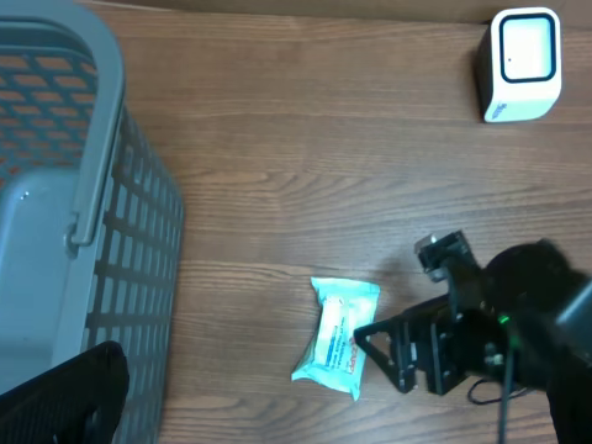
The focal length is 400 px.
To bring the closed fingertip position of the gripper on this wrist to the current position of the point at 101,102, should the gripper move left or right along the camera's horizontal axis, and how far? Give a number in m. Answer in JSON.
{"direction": "left", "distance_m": 0.131}

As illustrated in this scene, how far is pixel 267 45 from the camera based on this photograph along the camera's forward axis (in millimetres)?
594

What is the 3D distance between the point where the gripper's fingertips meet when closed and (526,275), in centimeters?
20.9

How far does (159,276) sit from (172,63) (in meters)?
0.341

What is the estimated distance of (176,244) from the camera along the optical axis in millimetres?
481

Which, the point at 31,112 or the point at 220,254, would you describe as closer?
the point at 31,112

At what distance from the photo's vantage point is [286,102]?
0.569 m

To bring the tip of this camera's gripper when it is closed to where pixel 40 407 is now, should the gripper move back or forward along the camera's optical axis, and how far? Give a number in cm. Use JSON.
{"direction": "back", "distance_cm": 3.0}

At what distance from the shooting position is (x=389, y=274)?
1.646 feet

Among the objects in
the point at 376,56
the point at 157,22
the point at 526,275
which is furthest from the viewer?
the point at 157,22

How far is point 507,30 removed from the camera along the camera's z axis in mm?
476

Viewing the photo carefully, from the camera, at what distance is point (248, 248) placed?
1.715 ft

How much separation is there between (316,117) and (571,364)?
0.517 m

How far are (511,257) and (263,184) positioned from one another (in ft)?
1.128

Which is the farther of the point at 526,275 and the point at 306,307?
the point at 306,307

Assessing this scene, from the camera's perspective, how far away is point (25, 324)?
50.7 cm

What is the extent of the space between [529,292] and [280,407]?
1.108 feet

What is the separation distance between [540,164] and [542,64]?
5.12 inches

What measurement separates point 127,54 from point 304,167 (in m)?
0.314

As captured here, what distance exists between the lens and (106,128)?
10.26 inches

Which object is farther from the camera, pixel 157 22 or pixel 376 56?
pixel 157 22

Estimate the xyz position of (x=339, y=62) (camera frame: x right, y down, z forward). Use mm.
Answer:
(64, -232, 579)

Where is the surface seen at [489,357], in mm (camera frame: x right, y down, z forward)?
(142, 100, 283)

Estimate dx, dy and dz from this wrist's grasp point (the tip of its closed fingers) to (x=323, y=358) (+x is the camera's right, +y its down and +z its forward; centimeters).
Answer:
(2.5, 12.4, 36.7)

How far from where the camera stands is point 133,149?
33.9 cm

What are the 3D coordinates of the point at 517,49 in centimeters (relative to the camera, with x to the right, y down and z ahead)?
(27.8, -21.7, 47.7)

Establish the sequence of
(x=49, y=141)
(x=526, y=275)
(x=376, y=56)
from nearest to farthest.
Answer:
(x=526, y=275) → (x=49, y=141) → (x=376, y=56)
